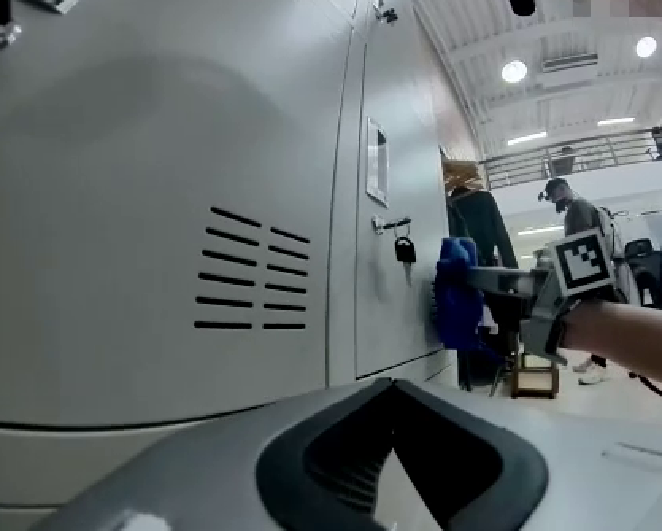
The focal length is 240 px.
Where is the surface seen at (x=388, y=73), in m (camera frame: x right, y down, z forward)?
(0.075, -0.308, 0.317)

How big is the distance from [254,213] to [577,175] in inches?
225.82

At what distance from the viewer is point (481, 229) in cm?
126.8

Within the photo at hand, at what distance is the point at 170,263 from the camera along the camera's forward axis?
10.4 centimetres

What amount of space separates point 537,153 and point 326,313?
601.7 centimetres

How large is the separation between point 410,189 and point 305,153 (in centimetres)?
18.7

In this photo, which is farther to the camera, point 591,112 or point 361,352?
point 591,112

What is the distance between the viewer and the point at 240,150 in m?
0.135

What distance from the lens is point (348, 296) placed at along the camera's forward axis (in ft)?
0.613

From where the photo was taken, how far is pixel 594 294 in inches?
6.69

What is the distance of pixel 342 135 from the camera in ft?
0.685

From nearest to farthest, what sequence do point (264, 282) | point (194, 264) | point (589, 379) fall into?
point (194, 264) < point (264, 282) < point (589, 379)

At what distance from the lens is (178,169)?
0.109 metres

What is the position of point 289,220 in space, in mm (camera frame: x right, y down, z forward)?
(-27, -29, 156)

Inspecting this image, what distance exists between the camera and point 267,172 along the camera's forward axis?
0.483ft

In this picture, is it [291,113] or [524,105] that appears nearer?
[291,113]

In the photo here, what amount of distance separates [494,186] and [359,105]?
5577 millimetres
